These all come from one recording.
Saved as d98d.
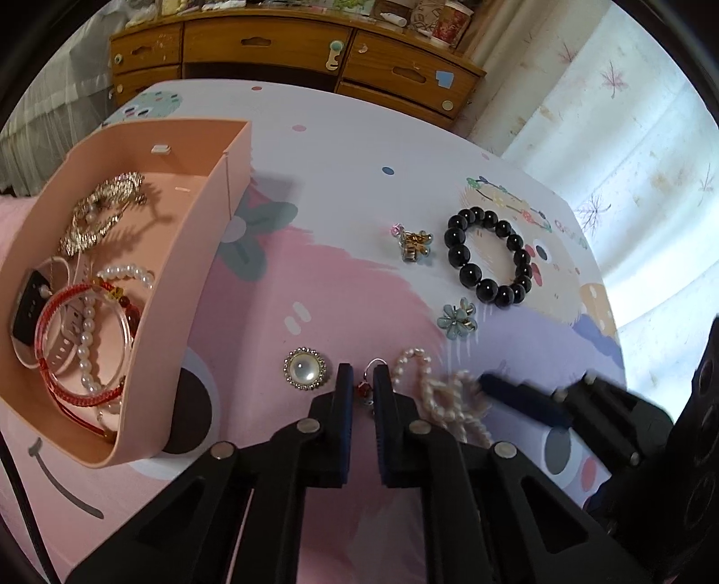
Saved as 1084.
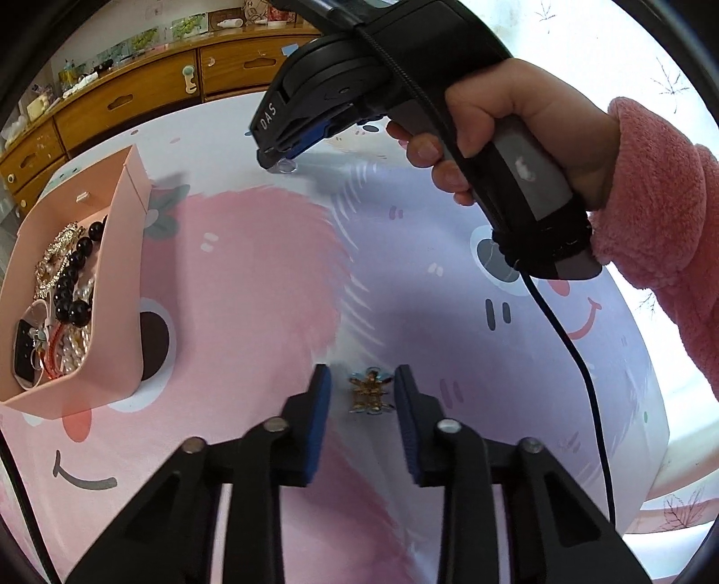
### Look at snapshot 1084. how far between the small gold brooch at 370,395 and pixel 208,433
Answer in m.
0.082 m.

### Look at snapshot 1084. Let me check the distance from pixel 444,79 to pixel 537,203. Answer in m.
0.061 m.

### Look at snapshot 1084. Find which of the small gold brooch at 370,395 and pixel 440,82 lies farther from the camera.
The small gold brooch at 370,395.

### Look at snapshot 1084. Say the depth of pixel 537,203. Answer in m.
0.090 m.

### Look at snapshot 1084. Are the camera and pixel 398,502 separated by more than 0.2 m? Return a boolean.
False

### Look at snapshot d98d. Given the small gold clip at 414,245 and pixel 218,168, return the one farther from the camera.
The small gold clip at 414,245.

